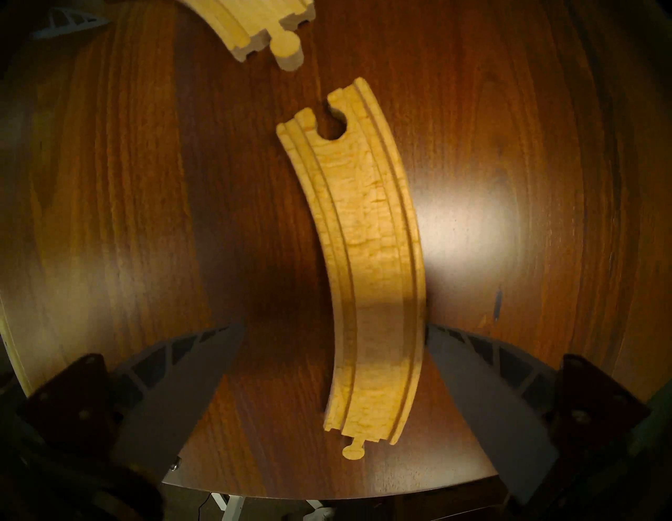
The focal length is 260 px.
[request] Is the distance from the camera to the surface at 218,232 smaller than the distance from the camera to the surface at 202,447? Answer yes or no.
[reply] yes
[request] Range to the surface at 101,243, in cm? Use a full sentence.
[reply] The camera is separated from the surface at 101,243 by 12.0 cm.
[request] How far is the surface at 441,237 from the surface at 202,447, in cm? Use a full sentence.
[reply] The vector from the surface at 441,237 to the surface at 202,447 has a length of 18.8 cm.
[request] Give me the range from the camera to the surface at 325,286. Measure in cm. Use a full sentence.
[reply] The camera is separated from the surface at 325,286 by 11.9 cm.
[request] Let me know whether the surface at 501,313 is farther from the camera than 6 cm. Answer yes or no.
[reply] yes
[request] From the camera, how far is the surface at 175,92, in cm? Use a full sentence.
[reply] The surface at 175,92 sits 10.4 cm from the camera.
